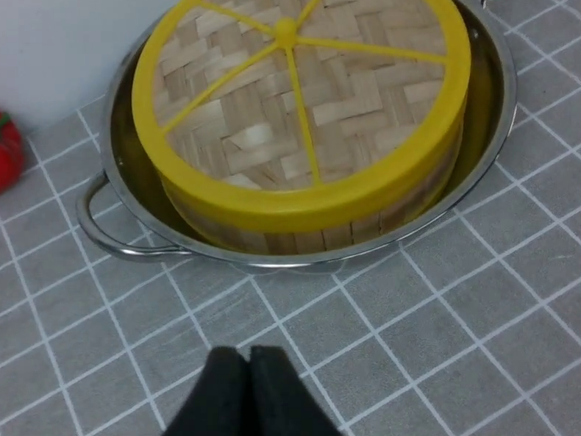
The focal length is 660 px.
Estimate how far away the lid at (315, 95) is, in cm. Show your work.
Physical size ≈ 21.0 cm
Endpoints: (133, 95), (464, 95)
Size in the image = 464 − 133 = 331 px
Distance from the camera = focal length × physical size / size in the image = 660 × 21.0 / 331 = 41.9 cm
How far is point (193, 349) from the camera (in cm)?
43.3
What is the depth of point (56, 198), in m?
0.53
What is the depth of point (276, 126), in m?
0.40
